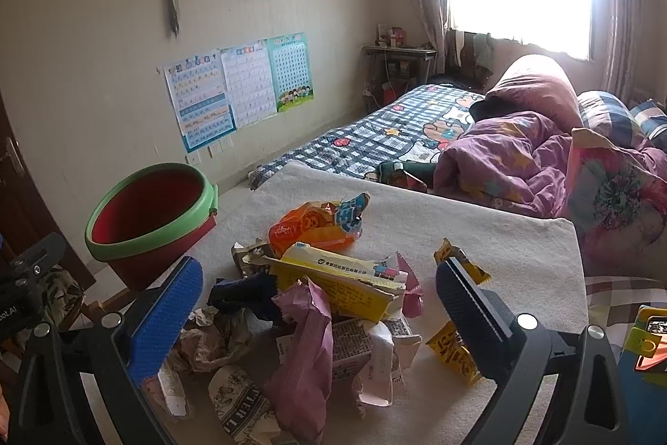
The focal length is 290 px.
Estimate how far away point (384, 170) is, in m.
1.10
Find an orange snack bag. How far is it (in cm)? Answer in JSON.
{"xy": [327, 225], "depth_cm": 34.4}
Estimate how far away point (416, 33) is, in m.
2.57
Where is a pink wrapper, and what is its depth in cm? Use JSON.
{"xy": [299, 388], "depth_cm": 15.7}
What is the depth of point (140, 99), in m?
1.33
